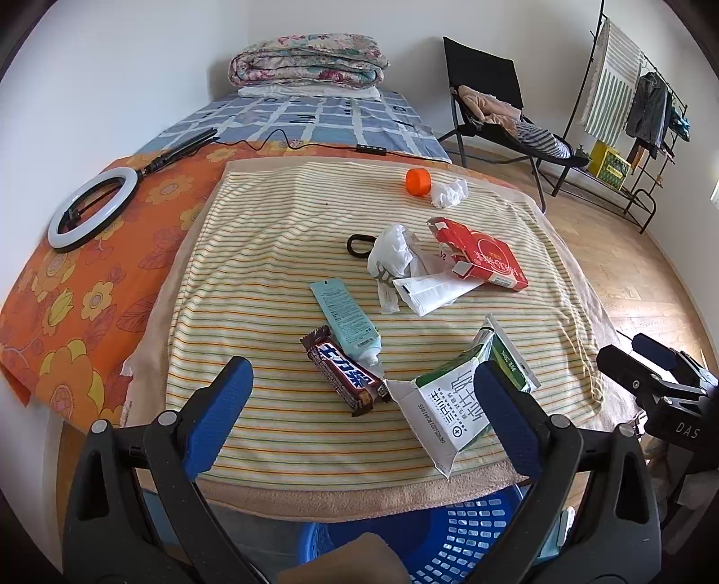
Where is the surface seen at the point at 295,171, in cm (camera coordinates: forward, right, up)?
(42.7, -10.7, 18.6)

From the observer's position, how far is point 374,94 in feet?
3.673

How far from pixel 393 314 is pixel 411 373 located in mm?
67

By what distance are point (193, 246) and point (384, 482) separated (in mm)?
337

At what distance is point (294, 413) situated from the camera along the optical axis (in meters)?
0.205

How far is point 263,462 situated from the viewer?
0.173m

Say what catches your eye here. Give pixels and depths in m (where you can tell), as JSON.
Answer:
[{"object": "blue basket", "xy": [450, 539]}, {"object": "ring light", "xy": [92, 207]}, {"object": "white wrapper", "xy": [427, 292], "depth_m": 0.247}, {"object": "clothes rack", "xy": [588, 66]}, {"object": "black chair", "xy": [485, 73], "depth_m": 1.192}, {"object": "tissue ball", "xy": [447, 193], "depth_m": 0.405}]

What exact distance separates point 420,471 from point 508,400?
15.4 centimetres

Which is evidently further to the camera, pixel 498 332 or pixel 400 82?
pixel 400 82

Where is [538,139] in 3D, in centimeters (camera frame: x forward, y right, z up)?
(85.0, 72.8, 59.2)

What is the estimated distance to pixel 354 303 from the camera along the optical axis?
0.273 metres

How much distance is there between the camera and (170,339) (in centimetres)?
21.7

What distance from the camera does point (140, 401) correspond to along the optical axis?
0.178 meters

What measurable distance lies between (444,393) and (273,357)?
0.148m

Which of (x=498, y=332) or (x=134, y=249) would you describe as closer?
(x=498, y=332)

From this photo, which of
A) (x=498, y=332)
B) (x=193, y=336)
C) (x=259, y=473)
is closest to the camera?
(x=259, y=473)

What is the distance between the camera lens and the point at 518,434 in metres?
0.069

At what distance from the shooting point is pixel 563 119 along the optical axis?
4.529 feet
